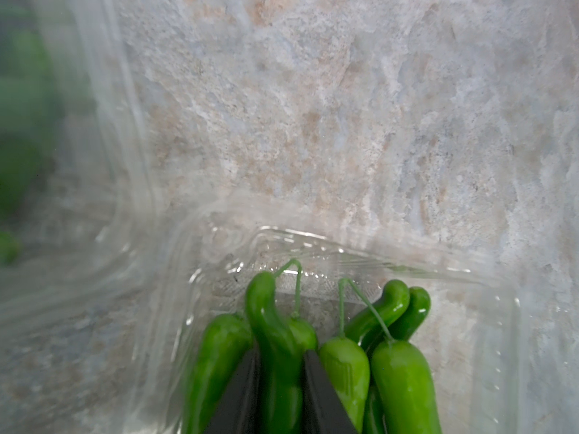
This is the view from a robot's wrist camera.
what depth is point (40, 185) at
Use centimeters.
around 8.5 cm
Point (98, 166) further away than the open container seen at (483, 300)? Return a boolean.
false
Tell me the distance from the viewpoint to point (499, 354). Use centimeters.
around 16.2 cm
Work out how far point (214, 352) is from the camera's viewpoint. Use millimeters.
around 88 mm
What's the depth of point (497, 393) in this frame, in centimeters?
around 15.9 cm
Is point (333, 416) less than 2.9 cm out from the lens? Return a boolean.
false
